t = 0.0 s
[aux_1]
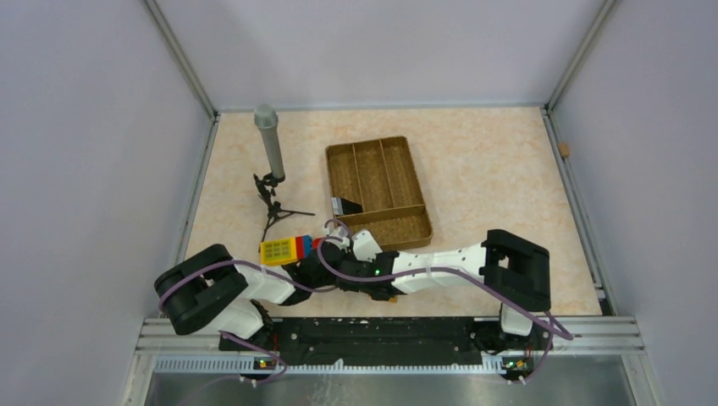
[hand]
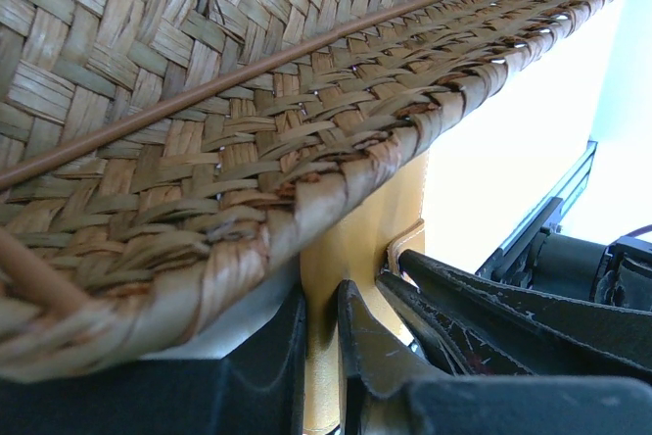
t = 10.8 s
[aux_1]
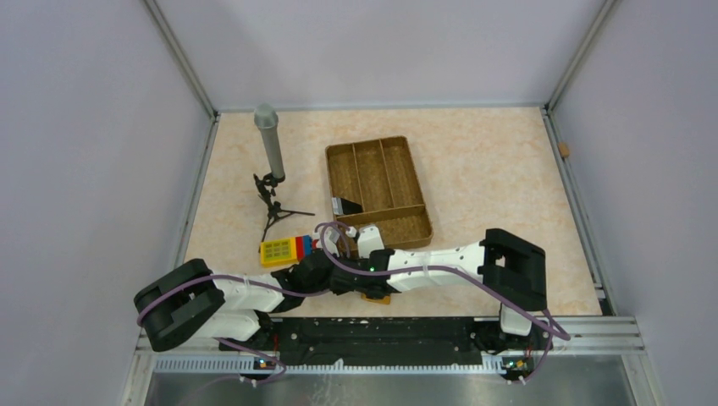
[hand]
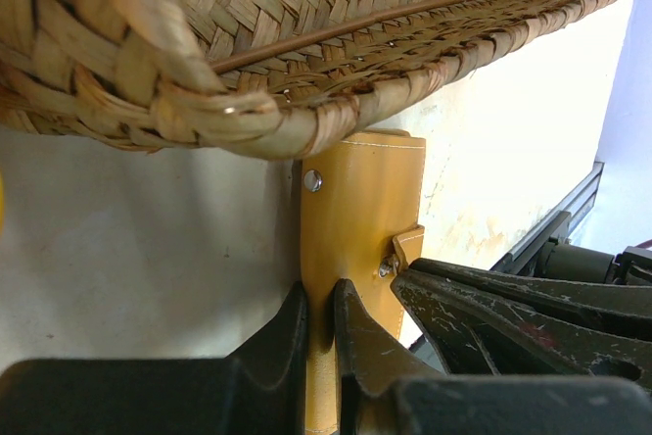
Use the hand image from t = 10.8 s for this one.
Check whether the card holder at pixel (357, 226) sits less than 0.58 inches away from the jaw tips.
no
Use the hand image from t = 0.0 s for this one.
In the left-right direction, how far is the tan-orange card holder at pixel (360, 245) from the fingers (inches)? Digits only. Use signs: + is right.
0.5
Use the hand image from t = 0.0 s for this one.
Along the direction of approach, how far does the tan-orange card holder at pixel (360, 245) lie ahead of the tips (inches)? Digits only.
0.4
